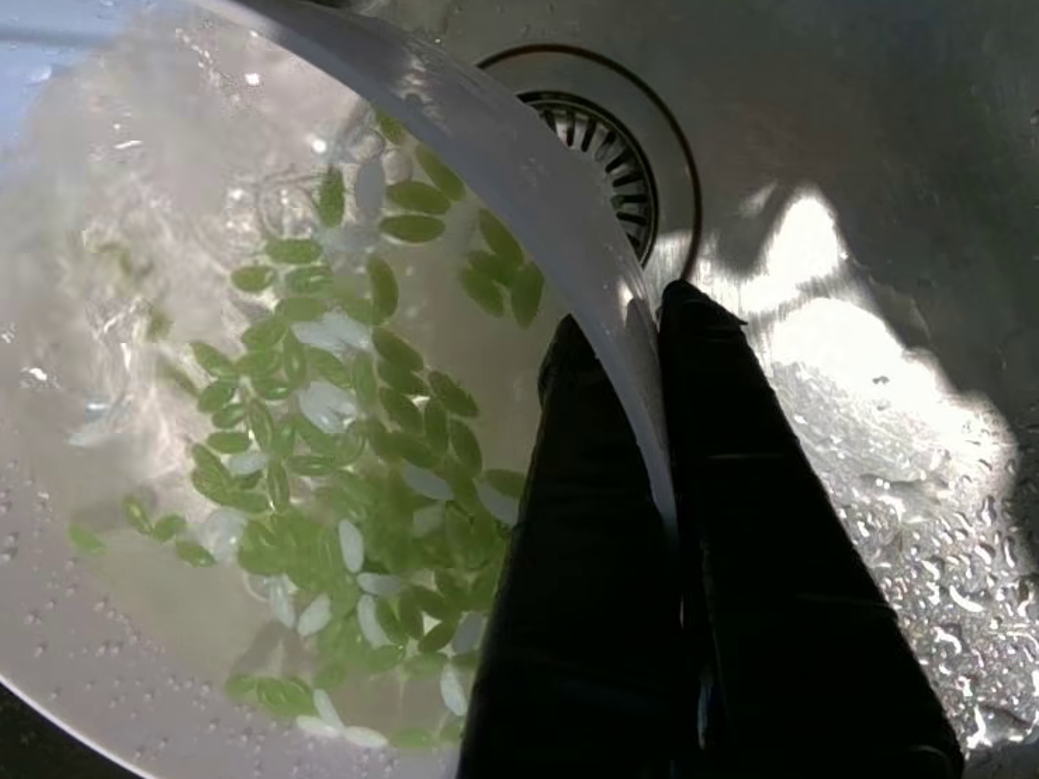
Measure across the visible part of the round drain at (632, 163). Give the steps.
Real size ≈ 8.5 cm
Edges: (542, 45), (696, 247)
Size in pixels = √((696 − 542)² + (247 − 45)²) = 254 px
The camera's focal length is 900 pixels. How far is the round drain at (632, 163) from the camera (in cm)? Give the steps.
Distance = focal length × real size ÷ size in pixels = 900 × 8.5 ÷ 254 = 30.1 cm
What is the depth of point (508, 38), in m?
0.303
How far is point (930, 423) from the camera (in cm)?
29.9
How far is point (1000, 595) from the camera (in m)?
0.310
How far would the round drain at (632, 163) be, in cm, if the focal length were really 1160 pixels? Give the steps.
Distance = focal length × real size ÷ size in pixels = 1160 × 8.5 ÷ 254 = 38.8 cm
